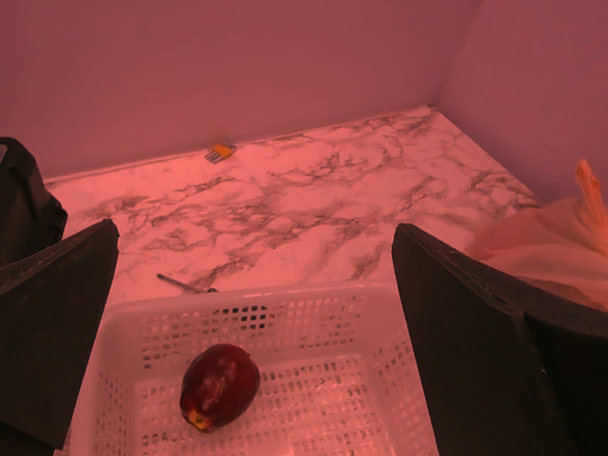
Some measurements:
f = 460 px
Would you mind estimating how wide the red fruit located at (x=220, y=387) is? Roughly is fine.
9 centimeters.
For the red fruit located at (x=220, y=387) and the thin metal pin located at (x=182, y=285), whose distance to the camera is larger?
The thin metal pin.
